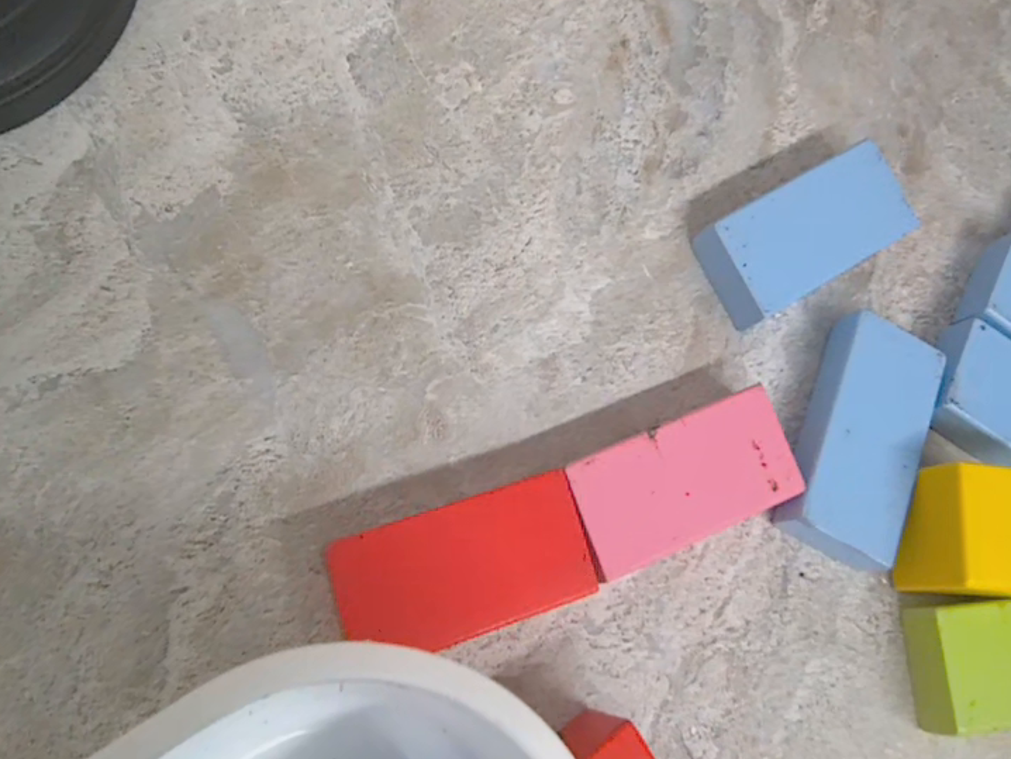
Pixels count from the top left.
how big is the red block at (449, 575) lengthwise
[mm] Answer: Maybe 58 mm.
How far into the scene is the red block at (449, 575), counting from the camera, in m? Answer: 0.213 m or so.
